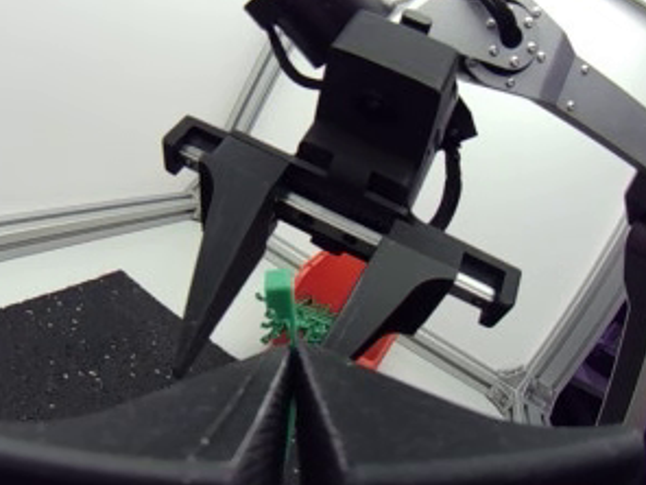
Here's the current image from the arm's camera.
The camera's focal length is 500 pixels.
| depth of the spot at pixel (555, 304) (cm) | 82.1 |
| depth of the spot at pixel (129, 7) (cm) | 52.1 |
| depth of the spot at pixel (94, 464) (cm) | 3.7 |
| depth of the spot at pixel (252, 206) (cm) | 17.9 |
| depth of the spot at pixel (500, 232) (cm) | 83.3 |
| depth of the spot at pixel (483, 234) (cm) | 84.2 |
